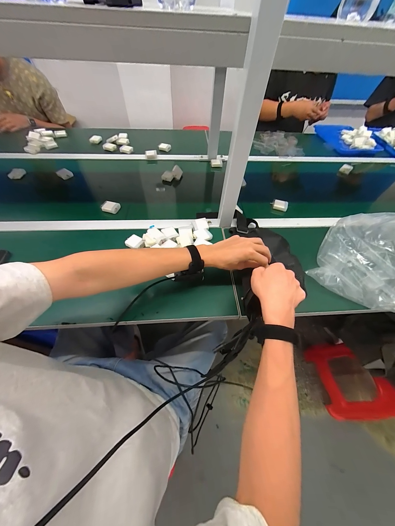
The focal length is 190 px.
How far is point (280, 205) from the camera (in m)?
0.680
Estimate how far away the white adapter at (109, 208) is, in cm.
64.7
